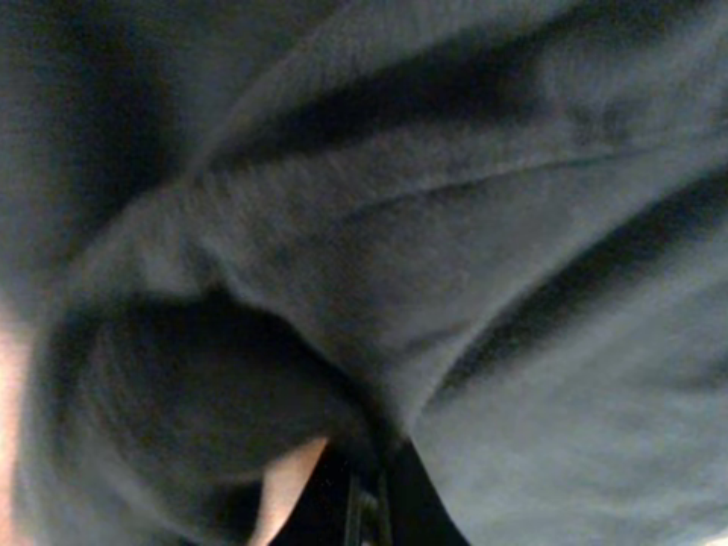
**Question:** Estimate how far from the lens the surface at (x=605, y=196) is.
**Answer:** 0.113 m

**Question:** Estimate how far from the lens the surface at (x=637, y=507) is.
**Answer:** 0.154 m

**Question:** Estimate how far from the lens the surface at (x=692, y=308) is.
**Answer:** 0.133 m

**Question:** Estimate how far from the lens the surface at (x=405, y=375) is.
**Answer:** 0.109 m

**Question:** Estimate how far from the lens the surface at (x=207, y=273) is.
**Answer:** 0.100 m

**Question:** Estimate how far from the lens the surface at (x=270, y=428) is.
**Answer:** 0.101 m

